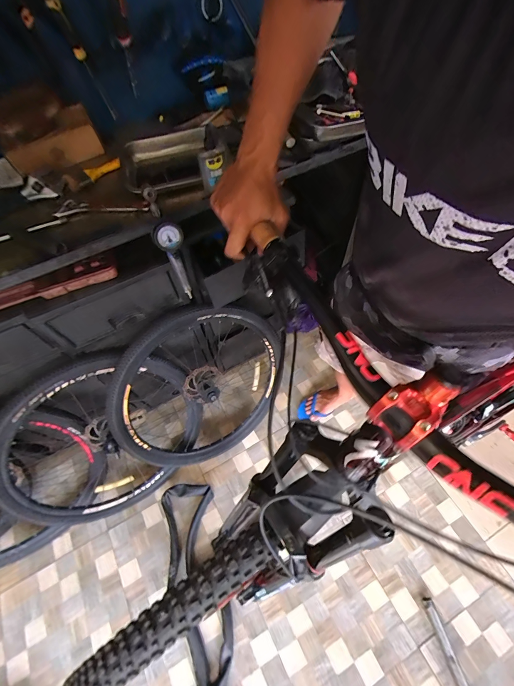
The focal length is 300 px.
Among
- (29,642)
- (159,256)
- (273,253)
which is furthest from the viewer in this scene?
(29,642)

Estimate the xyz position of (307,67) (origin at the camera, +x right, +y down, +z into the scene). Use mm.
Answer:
(61, -334, 360)

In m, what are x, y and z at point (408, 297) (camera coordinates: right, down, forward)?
(0.184, -0.055, 0.361)

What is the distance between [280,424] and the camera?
1.293 m

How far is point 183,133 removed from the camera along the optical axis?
769 mm

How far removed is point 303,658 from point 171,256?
4.204 ft

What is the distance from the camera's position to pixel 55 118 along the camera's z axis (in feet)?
2.270

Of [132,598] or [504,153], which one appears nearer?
[504,153]

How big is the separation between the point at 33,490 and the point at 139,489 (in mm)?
349

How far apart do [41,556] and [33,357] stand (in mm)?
824

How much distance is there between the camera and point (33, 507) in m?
0.908

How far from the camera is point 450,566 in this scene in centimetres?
103.5

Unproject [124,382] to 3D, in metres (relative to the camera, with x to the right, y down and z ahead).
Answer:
(-0.385, 0.114, 0.863)

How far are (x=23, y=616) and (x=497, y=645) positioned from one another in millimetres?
1570

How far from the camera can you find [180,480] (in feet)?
3.935

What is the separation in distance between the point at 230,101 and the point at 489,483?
103.5 centimetres

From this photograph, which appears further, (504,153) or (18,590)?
(18,590)

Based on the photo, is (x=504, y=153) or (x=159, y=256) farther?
(x=159, y=256)

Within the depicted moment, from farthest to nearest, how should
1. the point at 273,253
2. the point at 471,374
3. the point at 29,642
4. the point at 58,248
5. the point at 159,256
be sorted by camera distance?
the point at 29,642, the point at 159,256, the point at 58,248, the point at 471,374, the point at 273,253

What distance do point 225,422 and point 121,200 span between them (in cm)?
93.9

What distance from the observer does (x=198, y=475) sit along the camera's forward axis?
1.221m

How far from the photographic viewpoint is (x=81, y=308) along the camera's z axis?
726 mm

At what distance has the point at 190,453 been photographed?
114.7cm
